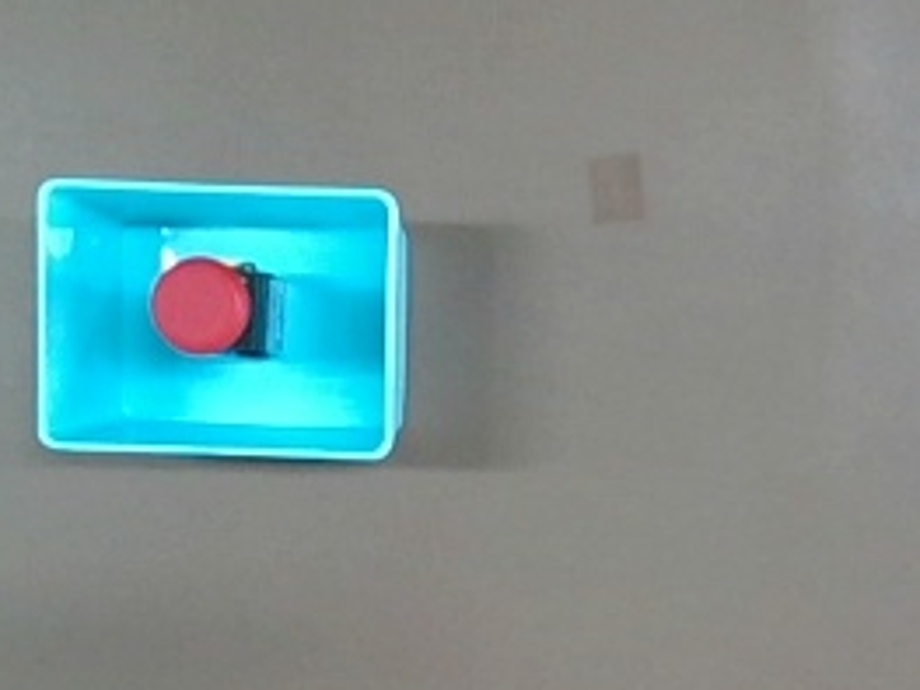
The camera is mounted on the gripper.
The red button width?
A. 0.106 m
B. 0.075 m
C. 0.054 m
D. 0.038 m
D
